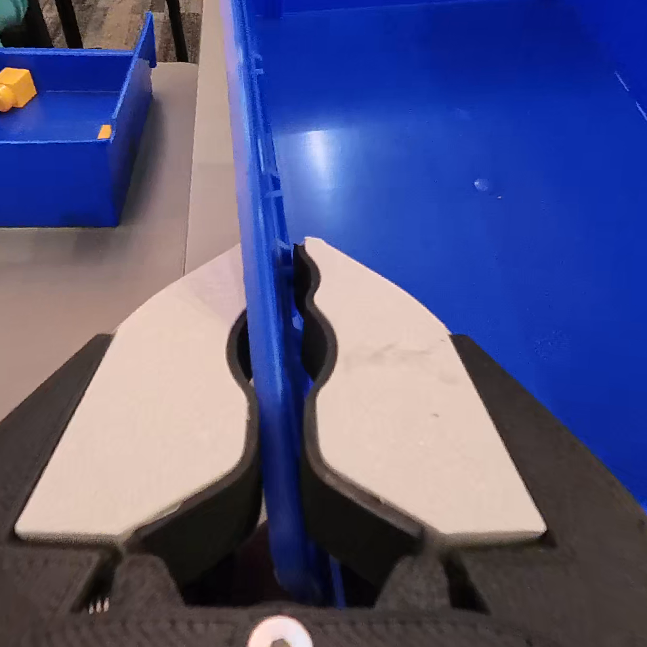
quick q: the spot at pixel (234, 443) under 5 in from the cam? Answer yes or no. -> yes
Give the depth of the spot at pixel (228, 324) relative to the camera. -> Roughly 4 in.
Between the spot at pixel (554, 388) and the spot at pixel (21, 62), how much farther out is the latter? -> 16 in farther.
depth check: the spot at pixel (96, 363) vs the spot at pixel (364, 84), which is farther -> The spot at pixel (364, 84).
